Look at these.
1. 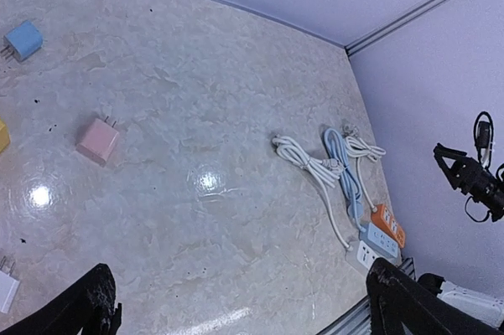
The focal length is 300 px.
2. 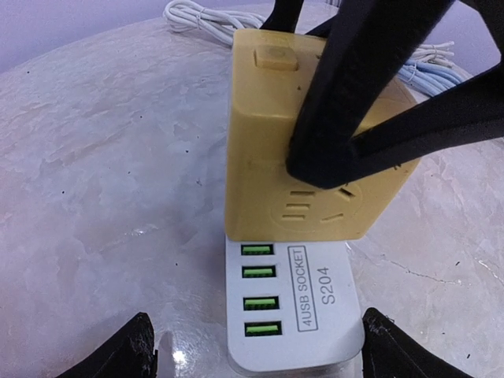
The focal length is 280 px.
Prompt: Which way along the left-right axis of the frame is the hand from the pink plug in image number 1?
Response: Right

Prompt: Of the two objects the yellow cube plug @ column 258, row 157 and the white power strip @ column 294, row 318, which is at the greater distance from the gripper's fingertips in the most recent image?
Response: The yellow cube plug

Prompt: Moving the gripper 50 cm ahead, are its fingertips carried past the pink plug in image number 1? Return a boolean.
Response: True

